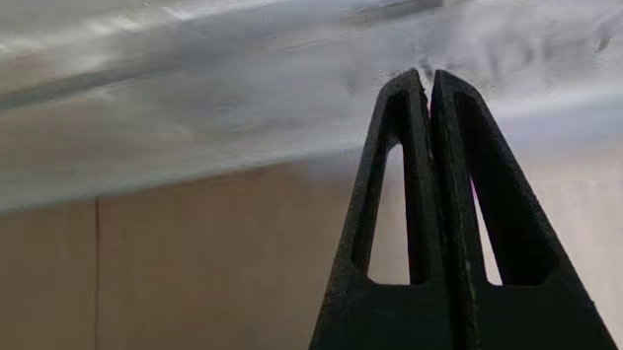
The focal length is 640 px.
**Question:** As seen in the photo, which lies farther from the camera: point 619,189 or point 38,343?
**Answer:** point 38,343

**Question:** Report the depth difference of point 240,243 with respect to point 397,249. Use cm. Write numbers in words.
**Answer:** sixteen centimetres

**Question:** i need the depth for point 619,124
Use cm. Write numbers in words.
**Answer:** ninety-one centimetres

**Question:** Range to point 545,150 in cm? Write numbers in words.
**Answer:** ninety-six centimetres

